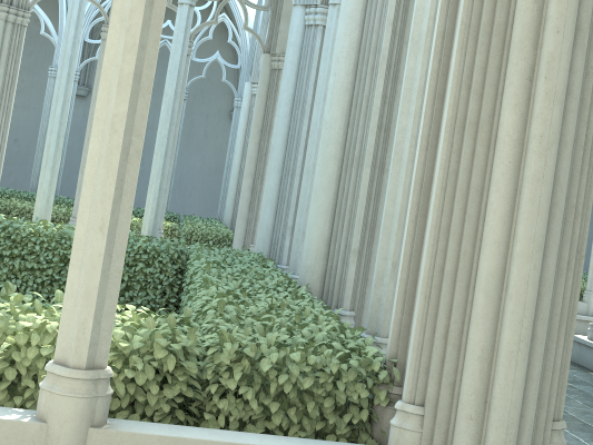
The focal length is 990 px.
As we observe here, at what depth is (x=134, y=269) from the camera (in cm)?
1143

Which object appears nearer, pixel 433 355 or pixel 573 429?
pixel 433 355

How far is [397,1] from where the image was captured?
767cm

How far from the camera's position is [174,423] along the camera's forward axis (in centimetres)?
441

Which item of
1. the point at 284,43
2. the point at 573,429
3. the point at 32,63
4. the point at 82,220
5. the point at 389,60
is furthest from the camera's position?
the point at 32,63

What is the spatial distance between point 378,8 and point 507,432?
4.58 metres

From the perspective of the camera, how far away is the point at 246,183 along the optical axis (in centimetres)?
1700

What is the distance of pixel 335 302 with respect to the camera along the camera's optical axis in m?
7.74

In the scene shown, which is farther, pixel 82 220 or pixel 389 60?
pixel 389 60

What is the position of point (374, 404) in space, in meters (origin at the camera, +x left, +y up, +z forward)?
(-0.36, -0.83, 4.52)

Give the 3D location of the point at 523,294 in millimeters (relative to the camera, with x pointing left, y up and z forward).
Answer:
(-897, -285, 3862)

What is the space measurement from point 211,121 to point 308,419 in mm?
25546

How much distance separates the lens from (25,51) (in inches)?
1137

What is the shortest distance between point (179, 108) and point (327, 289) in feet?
31.8

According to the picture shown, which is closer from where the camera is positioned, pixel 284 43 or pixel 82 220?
pixel 82 220

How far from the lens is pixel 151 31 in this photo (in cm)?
393

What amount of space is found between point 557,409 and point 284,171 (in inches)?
332

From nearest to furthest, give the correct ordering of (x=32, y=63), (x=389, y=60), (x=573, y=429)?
(x=389, y=60), (x=573, y=429), (x=32, y=63)

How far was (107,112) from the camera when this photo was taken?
3.91 m

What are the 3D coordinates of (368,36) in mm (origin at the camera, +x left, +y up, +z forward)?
(-572, 1477, 7738)

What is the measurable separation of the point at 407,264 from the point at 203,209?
25311 mm

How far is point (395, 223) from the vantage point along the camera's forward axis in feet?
20.6

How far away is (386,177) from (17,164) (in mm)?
22835
